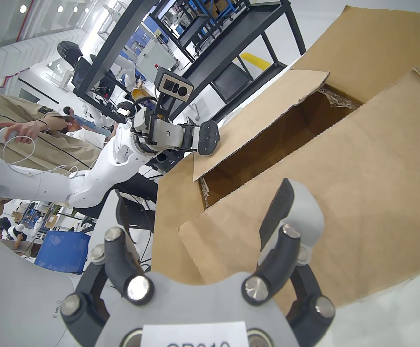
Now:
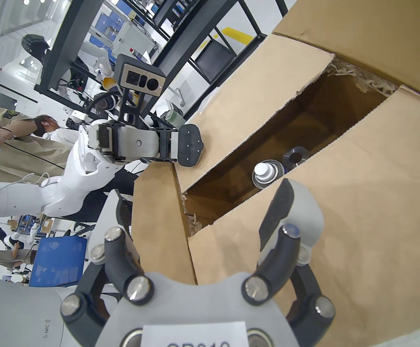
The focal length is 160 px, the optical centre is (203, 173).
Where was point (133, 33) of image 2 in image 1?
[157, 50]
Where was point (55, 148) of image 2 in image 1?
[80, 145]
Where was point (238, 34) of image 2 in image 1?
[256, 60]
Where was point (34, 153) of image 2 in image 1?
[62, 148]
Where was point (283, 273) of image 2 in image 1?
on the gripper
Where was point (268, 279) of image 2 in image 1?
on the gripper
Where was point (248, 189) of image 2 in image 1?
hidden
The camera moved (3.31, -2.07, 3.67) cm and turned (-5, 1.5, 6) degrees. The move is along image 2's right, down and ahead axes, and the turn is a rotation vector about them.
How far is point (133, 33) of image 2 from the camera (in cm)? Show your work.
Same point in image 1: (157, 50)
Lens distortion: too large to triangulate
Depth by eye ≈ 251.8 cm
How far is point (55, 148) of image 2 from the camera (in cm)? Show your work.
Same point in image 1: (80, 145)
Lens distortion: too large to triangulate
Depth by eye ≈ 62.9 cm
